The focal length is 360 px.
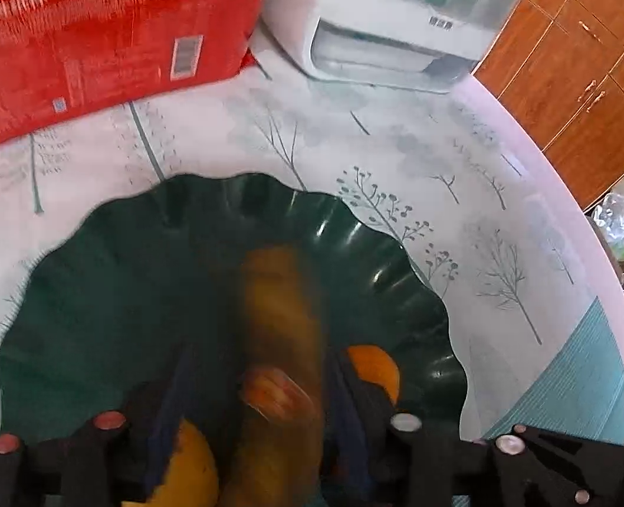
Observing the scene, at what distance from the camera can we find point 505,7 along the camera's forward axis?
30.1 cm

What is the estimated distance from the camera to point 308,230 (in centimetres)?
21.5

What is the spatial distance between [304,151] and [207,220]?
0.111m

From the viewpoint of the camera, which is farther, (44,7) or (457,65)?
(457,65)

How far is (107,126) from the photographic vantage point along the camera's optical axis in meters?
0.228

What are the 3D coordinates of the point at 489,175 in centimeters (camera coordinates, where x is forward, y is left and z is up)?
(35.5, -19.5, 8.4)

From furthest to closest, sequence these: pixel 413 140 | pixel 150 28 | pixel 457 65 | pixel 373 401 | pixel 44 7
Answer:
pixel 457 65 → pixel 413 140 → pixel 150 28 → pixel 44 7 → pixel 373 401

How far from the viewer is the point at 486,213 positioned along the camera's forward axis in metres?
0.318

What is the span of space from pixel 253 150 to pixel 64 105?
14.7 cm

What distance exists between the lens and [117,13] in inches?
6.44

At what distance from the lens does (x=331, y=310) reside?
0.671ft

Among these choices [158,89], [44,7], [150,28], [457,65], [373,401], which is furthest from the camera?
[457,65]

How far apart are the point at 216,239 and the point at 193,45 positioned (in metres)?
0.155

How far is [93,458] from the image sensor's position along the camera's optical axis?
0.183 ft

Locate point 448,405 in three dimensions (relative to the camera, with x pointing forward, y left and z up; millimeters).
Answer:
(185, -81, -85)

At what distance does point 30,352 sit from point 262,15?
377 mm

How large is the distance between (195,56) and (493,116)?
41.0 centimetres

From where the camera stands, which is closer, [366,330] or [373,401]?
[373,401]

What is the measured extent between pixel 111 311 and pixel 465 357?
0.737ft

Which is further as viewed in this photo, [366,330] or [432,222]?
[432,222]

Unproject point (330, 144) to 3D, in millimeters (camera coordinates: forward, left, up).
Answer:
(288, -17, 89)

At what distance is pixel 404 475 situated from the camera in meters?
0.065

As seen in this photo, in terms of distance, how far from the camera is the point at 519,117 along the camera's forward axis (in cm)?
153.1
